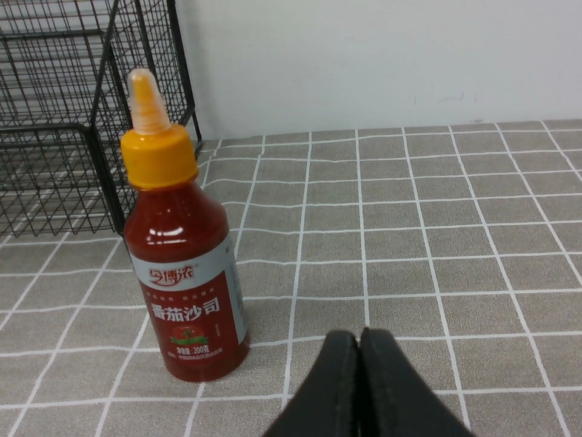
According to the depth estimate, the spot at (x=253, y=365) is 33.5 cm from the camera.
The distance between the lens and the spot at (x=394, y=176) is 50.8 cm.
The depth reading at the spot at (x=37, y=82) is 58.6 cm.
